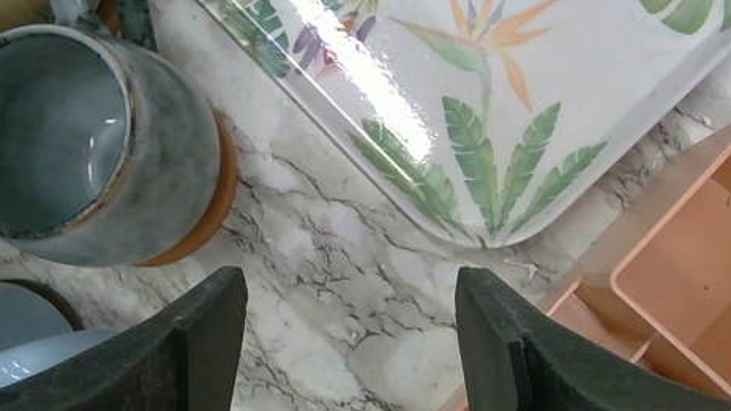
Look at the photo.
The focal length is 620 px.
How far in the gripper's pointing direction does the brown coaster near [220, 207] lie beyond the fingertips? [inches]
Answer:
4.2
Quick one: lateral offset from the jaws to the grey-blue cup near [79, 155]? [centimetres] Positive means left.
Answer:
13.5
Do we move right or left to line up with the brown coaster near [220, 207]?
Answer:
left
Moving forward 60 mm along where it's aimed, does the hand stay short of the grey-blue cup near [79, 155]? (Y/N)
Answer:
Y
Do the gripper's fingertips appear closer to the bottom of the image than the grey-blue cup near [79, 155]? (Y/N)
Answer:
Y
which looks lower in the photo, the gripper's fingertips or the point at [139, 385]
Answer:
the point at [139, 385]
